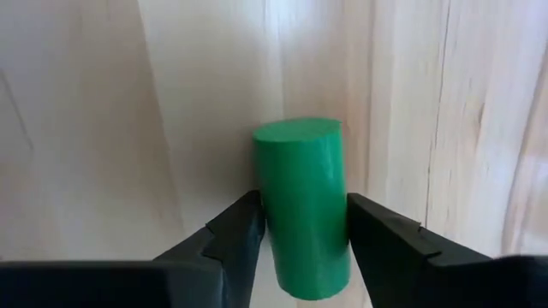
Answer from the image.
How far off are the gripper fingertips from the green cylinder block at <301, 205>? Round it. 2 centimeters
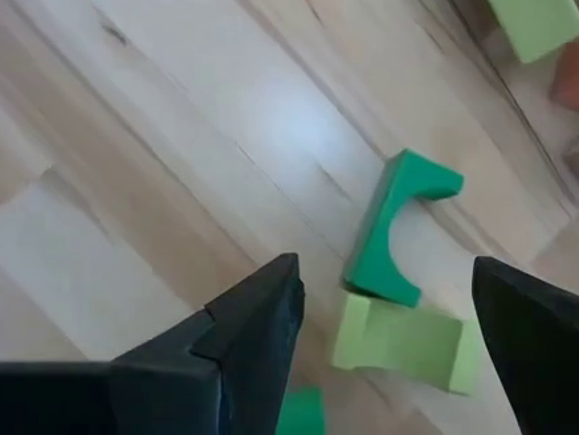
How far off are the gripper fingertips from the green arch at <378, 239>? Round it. 7 centimeters
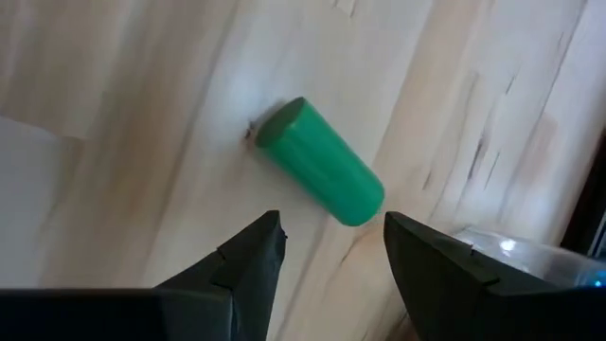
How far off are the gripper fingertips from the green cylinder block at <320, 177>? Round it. 3 centimeters
